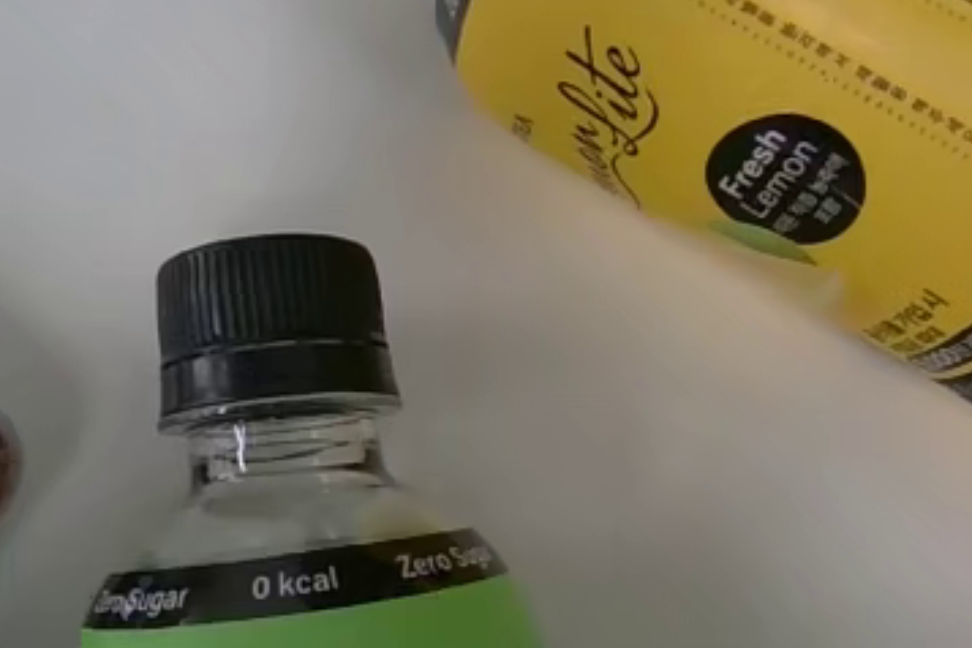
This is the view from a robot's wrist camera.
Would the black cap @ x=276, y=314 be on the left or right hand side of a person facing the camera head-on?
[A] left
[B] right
B
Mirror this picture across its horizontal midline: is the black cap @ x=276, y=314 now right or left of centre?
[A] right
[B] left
B
